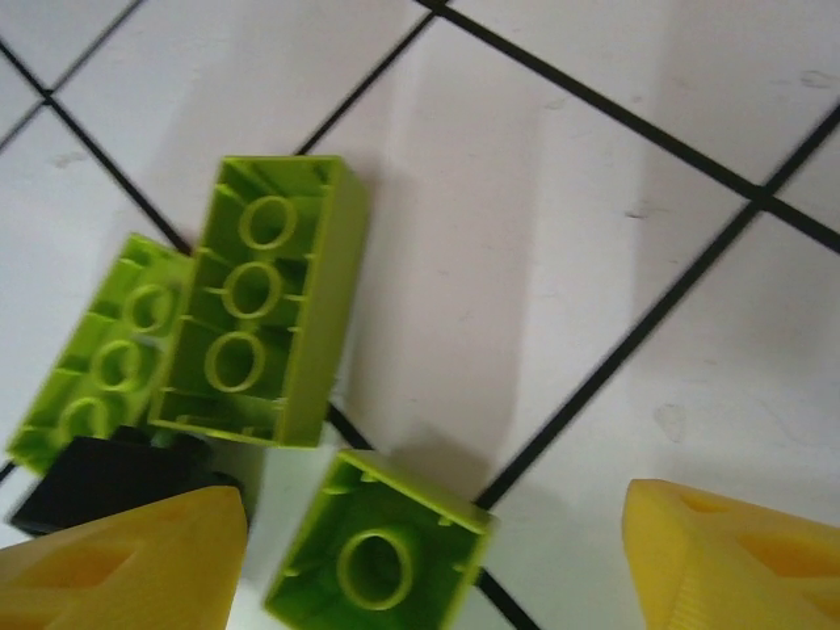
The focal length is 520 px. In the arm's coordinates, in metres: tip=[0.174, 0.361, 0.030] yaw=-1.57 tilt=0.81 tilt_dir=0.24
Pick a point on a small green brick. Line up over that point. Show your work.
Small green brick: at (381, 558)
Going straight down, the gripper lands at: (437, 510)
Error right in the picture ≈ -0.014 m
Error up in the picture ≈ -0.009 m
Picture right, in the arm's axes = (cos(yaw), sin(yaw)) = (cos(-1.57), sin(-1.57)) = (0.001, -1.000)
Picture up, in the arm's axes = (-sin(yaw), cos(yaw)) = (1.000, 0.001)
Move = error right × picture right + error up × picture up = -0.014 × (0.001, -1.000) + (-0.009) × (1.000, 0.001) = (-0.009, 0.014) m
New position = tip + move = (0.174, 0.361) + (-0.009, 0.014) = (0.165, 0.375) m
Distance to move = √((-0.009)² + 0.014²) = 0.017 m
Already lined up (within 0.02 m)? 0.017 < 0.02, so yes
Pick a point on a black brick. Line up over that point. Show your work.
Black brick: at (112, 479)
Going straight down, the gripper lands at: (437, 510)
Error right in the picture ≈ -0.062 m
Error up in the picture ≈ 0.007 m
Picture right, in the arm's axes = (cos(yaw), sin(yaw)) = (cos(-1.57), sin(-1.57)) = (0.001, -1.000)
Picture up, in the arm's axes = (-sin(yaw), cos(yaw)) = (1.000, 0.001)
Move = error right × picture right + error up × picture up = -0.062 × (0.001, -1.000) + 0.007 × (1.000, 0.001) = (0.007, 0.062) m
New position = tip + move = (0.174, 0.361) + (0.007, 0.062) = (0.181, 0.423) m
Distance to move = √(0.007² + 0.062²) = 0.062 m
Already lined up (within 0.02 m)? 0.062 ≥ 0.02, so no
